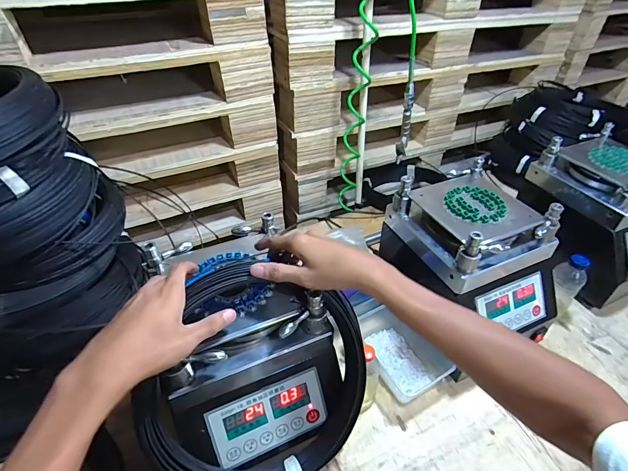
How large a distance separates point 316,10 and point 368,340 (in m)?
0.75

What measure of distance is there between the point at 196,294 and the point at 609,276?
2.716 feet

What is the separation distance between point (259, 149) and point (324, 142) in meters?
0.19

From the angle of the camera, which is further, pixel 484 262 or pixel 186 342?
pixel 484 262

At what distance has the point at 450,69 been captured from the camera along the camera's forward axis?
1100 millimetres

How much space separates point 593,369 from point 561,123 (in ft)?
2.39

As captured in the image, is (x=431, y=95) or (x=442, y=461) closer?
(x=442, y=461)

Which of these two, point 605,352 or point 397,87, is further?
point 397,87

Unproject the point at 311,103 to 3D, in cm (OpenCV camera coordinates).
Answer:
(-0.5, -34.7, 94.7)

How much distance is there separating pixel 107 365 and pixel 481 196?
61.7 cm

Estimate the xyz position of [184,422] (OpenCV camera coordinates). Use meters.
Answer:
(-0.156, 0.226, 0.434)

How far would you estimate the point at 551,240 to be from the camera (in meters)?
0.61

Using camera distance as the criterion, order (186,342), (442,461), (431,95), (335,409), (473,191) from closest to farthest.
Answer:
(186,342)
(335,409)
(442,461)
(473,191)
(431,95)

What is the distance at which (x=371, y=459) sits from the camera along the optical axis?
1.874ft

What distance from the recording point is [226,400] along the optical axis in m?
0.45

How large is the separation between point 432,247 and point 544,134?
0.76 m

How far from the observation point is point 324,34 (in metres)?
0.87

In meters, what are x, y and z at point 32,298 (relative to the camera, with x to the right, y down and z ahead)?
(-0.431, 0.097, 0.560)

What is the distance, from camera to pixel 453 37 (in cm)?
105.6

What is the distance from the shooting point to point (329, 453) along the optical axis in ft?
1.52

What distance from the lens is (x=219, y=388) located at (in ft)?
1.44

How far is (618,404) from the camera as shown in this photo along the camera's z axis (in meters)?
0.32

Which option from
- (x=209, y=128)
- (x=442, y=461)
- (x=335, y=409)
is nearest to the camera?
(x=335, y=409)
